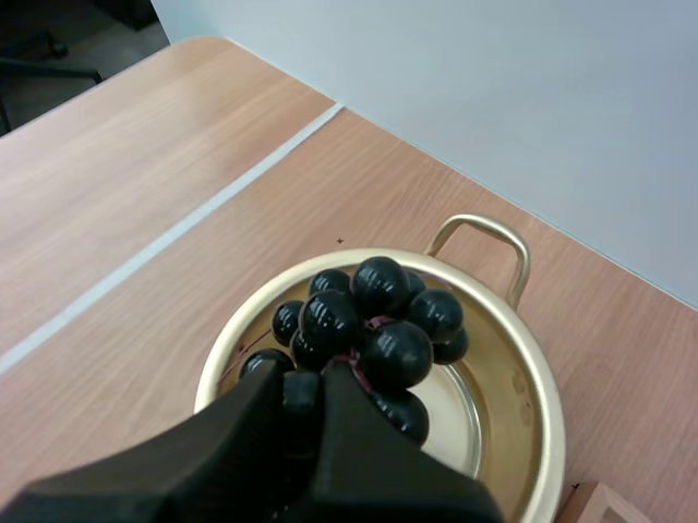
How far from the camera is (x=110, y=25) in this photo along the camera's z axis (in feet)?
5.723

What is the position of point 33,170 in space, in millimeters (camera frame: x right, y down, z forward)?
(-283, -85, 372)

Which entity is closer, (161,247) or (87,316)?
(87,316)

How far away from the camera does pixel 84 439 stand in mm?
251

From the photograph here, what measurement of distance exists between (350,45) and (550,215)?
206mm

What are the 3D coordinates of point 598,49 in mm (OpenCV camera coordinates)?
(127, -112, 216)

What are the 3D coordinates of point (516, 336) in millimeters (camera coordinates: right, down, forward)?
(78, 33, 199)

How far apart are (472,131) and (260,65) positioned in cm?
24.8

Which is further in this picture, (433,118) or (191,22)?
(191,22)

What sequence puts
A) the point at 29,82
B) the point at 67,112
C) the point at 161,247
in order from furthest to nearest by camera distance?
the point at 29,82, the point at 67,112, the point at 161,247

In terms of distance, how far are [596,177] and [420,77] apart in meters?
0.141

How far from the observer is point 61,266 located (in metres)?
0.317

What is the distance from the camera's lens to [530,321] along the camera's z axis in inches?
11.02

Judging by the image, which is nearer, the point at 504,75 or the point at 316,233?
the point at 504,75

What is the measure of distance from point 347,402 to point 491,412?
123 mm

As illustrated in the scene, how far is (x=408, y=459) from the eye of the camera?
6.2 cm

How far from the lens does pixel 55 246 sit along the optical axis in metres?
0.327

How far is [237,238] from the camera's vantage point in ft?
1.066

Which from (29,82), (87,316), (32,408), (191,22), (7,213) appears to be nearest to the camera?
(32,408)

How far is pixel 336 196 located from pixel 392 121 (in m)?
0.088

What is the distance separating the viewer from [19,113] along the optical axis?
1477 millimetres

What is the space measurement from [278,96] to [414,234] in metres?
0.206

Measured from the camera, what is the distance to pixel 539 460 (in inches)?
6.77
